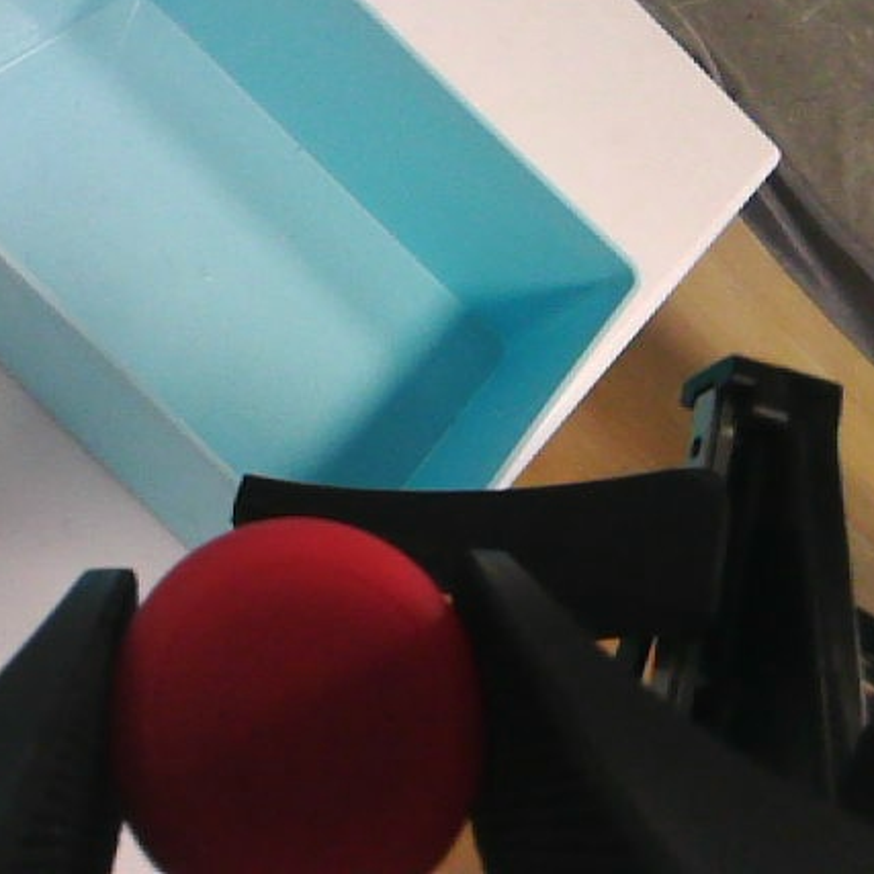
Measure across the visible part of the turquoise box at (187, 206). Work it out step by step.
Physical size: about 24.4 cm
Endpoints: (21, 379), (374, 14)
Apparent size = sqrt((374 - 21)^2 + (379 - 14)^2) = 508 px
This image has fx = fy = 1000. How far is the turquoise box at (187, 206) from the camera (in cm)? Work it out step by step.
Depth = focal length * physical size / apparent size = 1000 * 24.4 / 508 = 48.0 cm
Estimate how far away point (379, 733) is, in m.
0.093
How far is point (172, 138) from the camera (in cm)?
53.0
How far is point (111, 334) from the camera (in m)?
0.475
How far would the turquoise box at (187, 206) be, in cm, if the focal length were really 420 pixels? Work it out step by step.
Depth = focal length * physical size / apparent size = 420 * 24.4 / 508 = 20.2 cm
